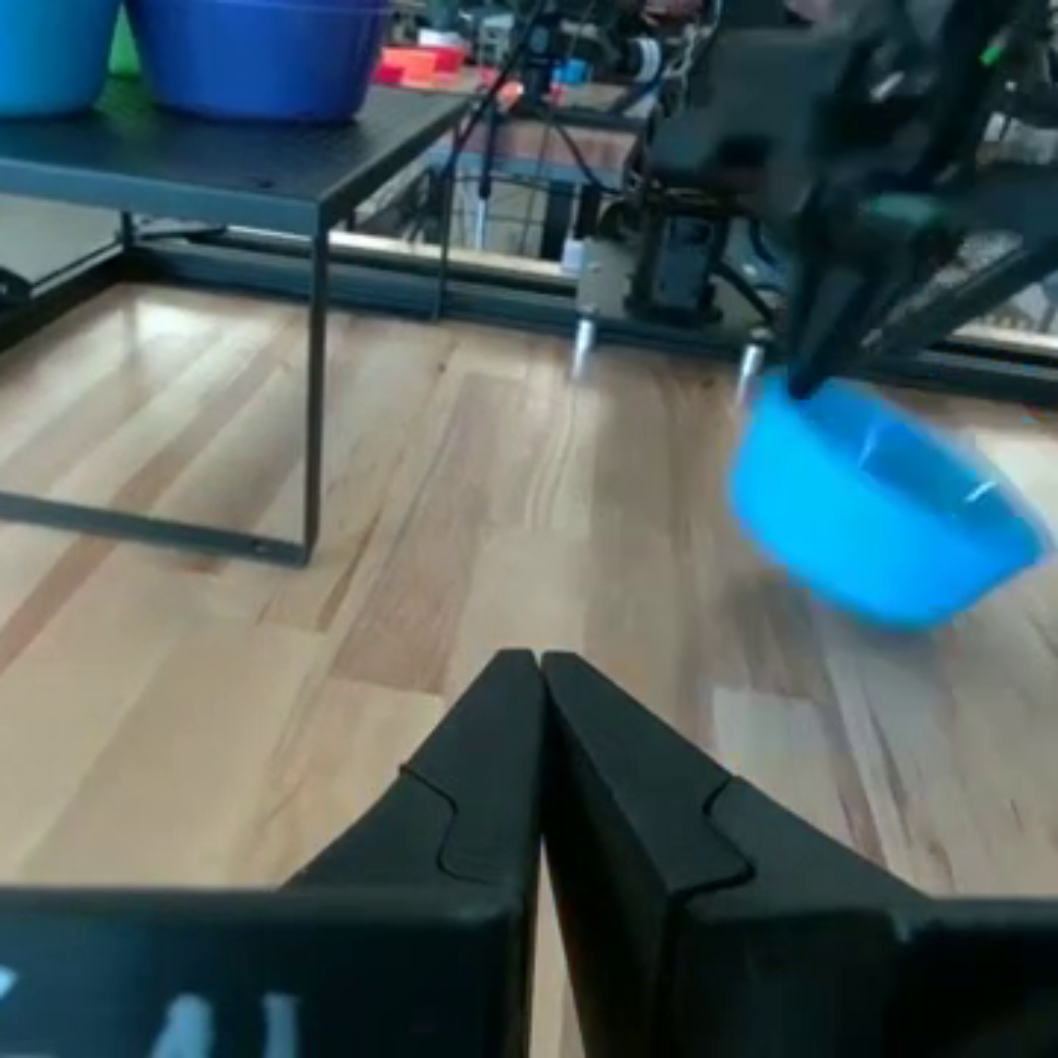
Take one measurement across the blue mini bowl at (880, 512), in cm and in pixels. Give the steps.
True span ≈ 10.2 cm
Opposite edges: (748, 433), (998, 587)
Span in pixels = √((998 - 748)² + (587 - 433)²) = 294 px
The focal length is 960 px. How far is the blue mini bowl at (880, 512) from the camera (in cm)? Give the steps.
Depth = focal length × true span / span in pixels = 960 × 10.2 / 294 = 33.3 cm
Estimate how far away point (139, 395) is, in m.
0.481
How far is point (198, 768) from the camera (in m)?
0.270
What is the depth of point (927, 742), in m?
0.313
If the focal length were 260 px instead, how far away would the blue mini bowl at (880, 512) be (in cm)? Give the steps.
Depth = focal length × true span / span in pixels = 260 × 10.2 / 294 = 9.0 cm
